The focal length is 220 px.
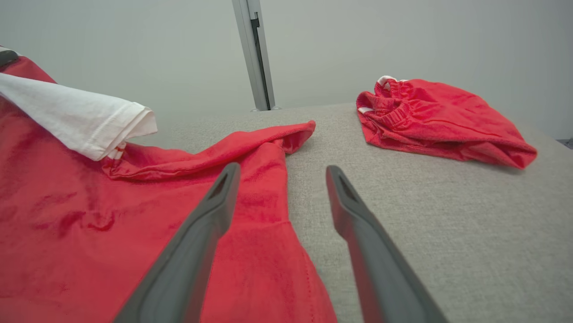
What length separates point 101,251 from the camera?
16.8 centimetres

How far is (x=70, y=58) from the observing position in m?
0.627

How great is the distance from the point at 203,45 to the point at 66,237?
0.561 meters

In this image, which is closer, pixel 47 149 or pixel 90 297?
pixel 90 297

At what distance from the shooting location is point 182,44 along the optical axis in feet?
1.941

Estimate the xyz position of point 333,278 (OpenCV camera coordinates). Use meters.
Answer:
(0.033, 0.082, 0.147)

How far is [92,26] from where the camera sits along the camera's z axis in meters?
0.576

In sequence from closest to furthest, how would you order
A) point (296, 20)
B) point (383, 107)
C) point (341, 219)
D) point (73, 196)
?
point (341, 219)
point (73, 196)
point (383, 107)
point (296, 20)

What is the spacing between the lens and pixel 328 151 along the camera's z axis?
0.846 ft

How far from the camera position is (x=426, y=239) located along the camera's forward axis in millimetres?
161

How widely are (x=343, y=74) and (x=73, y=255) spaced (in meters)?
0.644

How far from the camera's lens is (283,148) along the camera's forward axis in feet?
0.785

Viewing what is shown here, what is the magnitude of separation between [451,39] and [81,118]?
76.3 cm

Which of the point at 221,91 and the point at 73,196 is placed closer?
the point at 73,196

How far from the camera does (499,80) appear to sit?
23.14 inches

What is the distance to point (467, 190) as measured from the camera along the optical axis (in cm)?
19.1

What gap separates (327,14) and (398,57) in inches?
8.74

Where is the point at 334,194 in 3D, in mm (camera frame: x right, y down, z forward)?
(21, 15, 91)

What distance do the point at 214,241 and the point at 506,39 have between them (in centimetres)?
82.5

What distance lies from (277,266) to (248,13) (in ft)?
1.997

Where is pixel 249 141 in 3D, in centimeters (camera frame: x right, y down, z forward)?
(-3.8, -1.8, 22.7)

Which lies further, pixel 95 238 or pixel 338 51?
pixel 338 51

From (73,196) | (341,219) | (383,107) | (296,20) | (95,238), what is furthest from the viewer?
(296,20)
